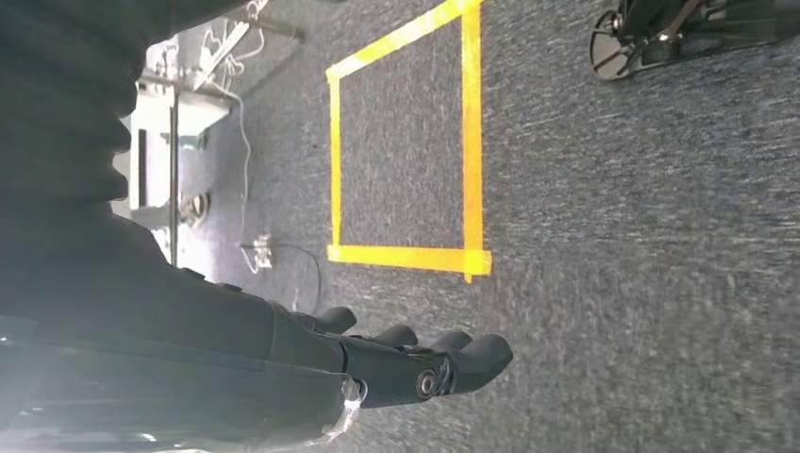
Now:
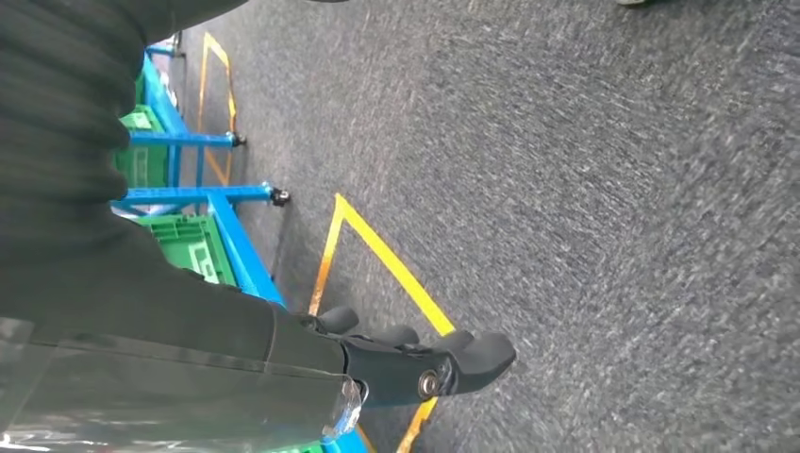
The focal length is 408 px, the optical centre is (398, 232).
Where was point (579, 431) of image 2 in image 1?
out of view
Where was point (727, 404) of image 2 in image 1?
out of view
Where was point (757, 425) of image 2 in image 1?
out of view
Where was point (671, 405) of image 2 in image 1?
out of view
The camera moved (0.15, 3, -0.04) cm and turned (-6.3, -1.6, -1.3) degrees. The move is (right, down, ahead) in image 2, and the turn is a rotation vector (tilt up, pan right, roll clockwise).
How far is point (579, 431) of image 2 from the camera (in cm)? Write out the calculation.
Same point in image 1: out of view, so can't triangulate
Depth ≈ 44.8 cm
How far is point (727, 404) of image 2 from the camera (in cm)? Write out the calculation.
Same point in image 1: out of view, so can't triangulate
Depth ≈ 34.3 cm
